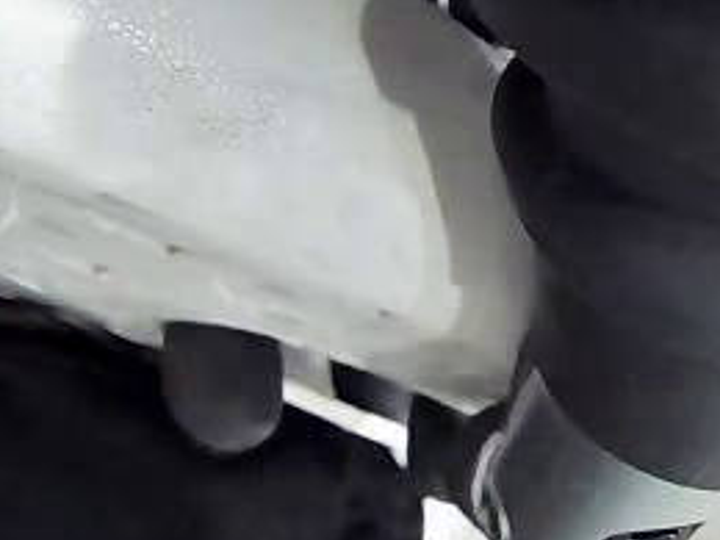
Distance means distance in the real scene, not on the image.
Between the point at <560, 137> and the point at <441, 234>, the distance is 0.017 m.
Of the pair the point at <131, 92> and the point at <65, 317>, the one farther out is the point at <65, 317>.
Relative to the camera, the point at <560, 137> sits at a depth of 0.066 m.
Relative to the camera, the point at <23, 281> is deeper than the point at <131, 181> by 0.044 m.
